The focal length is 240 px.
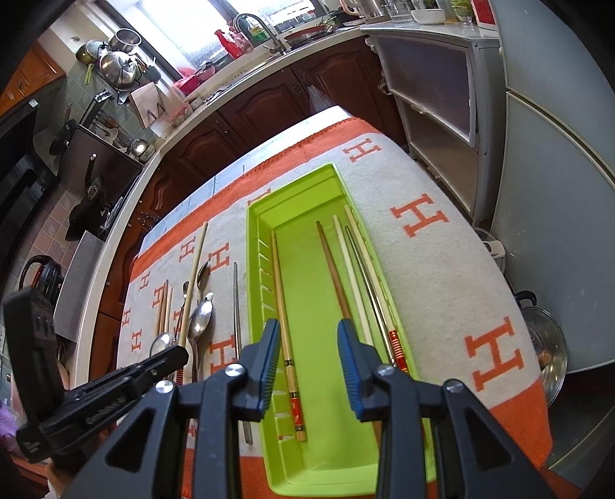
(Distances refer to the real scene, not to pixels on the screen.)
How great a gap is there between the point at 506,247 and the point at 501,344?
659 millimetres

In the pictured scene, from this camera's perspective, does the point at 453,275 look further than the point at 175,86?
No

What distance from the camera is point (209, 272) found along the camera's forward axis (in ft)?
1.092

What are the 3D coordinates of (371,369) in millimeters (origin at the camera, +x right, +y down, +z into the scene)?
(23, 40, 80)

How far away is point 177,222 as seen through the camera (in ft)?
1.661

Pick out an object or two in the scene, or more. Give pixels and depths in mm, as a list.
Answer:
- tray (311, 442): 156 mm

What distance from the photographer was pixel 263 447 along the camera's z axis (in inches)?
5.13

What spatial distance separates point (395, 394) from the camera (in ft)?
0.213

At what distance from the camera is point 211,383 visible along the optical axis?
0.070 metres

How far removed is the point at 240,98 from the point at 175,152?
41.0 centimetres

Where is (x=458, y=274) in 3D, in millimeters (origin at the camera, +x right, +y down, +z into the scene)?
(128, 9, 173)

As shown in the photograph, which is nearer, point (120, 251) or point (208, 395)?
point (208, 395)

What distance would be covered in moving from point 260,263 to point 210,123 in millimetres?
956

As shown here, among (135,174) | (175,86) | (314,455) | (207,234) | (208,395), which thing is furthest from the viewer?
(175,86)

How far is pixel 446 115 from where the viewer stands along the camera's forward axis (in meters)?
0.527

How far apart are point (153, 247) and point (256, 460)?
544 mm

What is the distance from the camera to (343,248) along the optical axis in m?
0.233

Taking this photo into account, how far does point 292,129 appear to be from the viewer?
457mm
